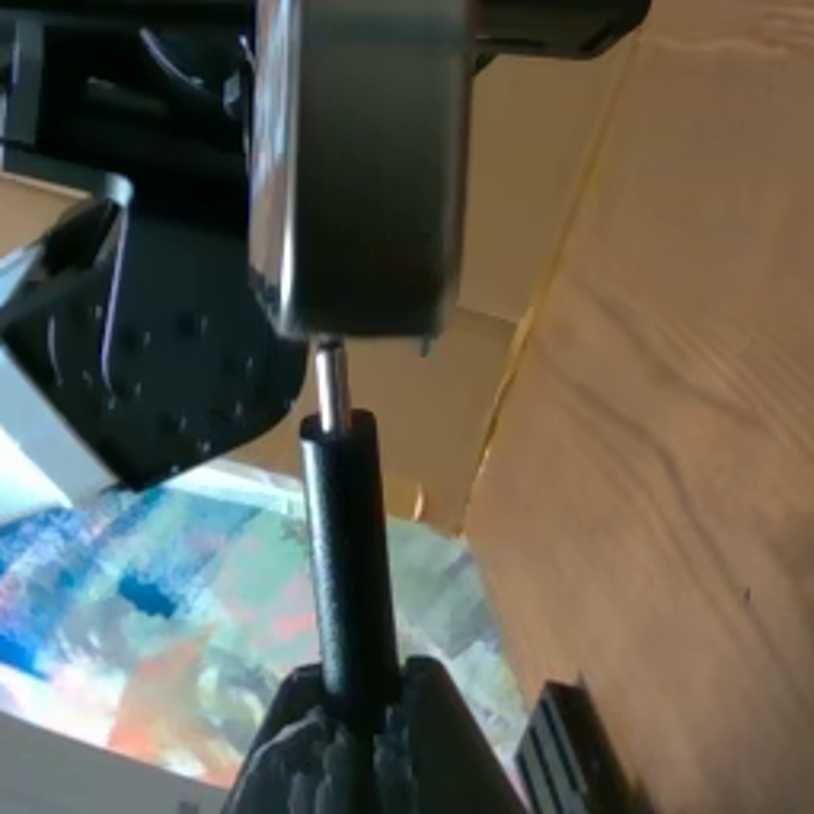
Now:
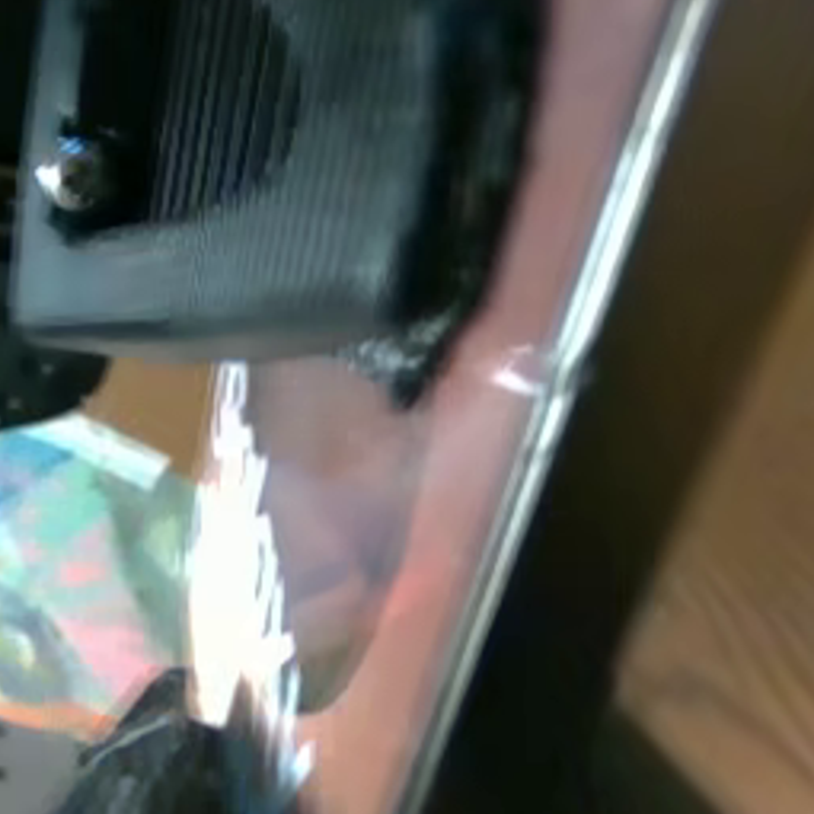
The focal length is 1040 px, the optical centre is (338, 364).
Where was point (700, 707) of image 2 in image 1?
out of view
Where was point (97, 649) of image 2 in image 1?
hidden
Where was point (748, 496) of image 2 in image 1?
out of view
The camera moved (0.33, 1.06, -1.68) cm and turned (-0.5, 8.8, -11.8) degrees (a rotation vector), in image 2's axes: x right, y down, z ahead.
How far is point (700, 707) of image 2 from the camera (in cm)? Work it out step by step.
In image 1: out of view, so can't triangulate
Depth ≈ 36.6 cm
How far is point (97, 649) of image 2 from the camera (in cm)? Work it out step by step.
In image 1: hidden, so can't triangulate
Depth ≈ 104.6 cm
